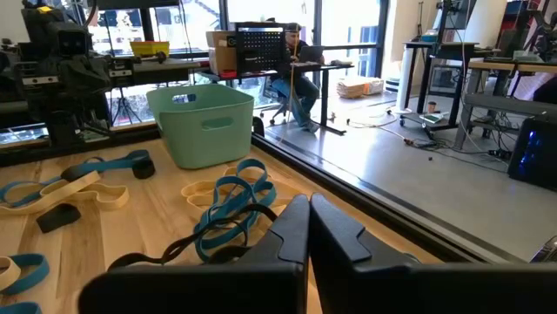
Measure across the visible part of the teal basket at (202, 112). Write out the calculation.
Physical span ≈ 16.6 cm
Opposite edges: (160, 129), (251, 122)
Span in the image = √((251 − 160)² + (129 − 122)²) = 91 px
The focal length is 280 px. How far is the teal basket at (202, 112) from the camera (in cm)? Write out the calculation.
Distance = focal length × physical span ÷ span in the image = 280 × 16.6 ÷ 91 = 51.1 cm
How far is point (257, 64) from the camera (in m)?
2.52
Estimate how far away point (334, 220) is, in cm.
8.0
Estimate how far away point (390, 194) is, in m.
2.12
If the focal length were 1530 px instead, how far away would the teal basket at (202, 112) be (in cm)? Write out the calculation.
Distance = focal length × physical span ÷ span in the image = 1530 × 16.6 ÷ 91 = 279.1 cm
